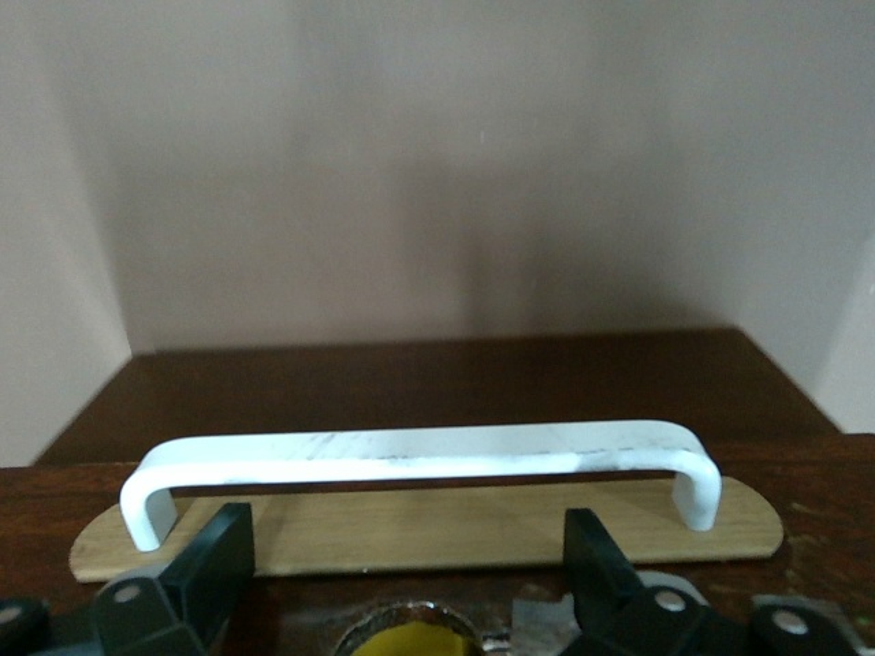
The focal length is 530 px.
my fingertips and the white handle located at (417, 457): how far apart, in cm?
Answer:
3.6 centimetres
